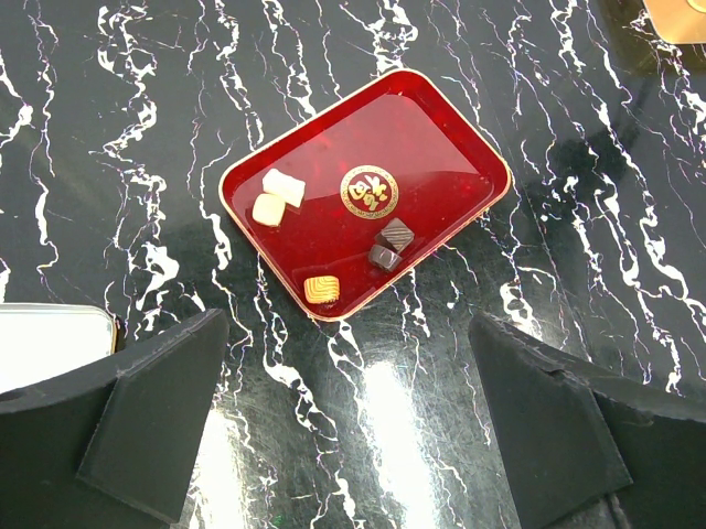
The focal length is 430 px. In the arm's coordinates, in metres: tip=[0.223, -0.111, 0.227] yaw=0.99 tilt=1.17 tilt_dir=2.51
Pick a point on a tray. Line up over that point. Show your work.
Tray: pixel (430, 144)
Spot straight below the gripper: (319, 370)
Error right in the picture ~ 0.103 m
Error up in the picture ~ 0.221 m
Picture right, in the arm's axes = (cos(yaw), sin(yaw)) = (cos(0.99), sin(0.99)) = (0.549, 0.836)
Picture up, in the arm's axes = (-sin(yaw), cos(yaw)) = (-0.836, 0.549)
Move = error right * picture right + error up * picture up = 0.103 * (0.549, 0.836) + 0.221 * (-0.836, 0.549) = (-0.128, 0.207) m
New position = tip + move = (0.223, -0.111) + (-0.128, 0.207) = (0.095, 0.096) m
Length of the move = sqrt((-0.128)**2 + 0.207**2) = 0.243 m
Already lined up (within 0.02 m)? 0.243 >= 0.02, so no
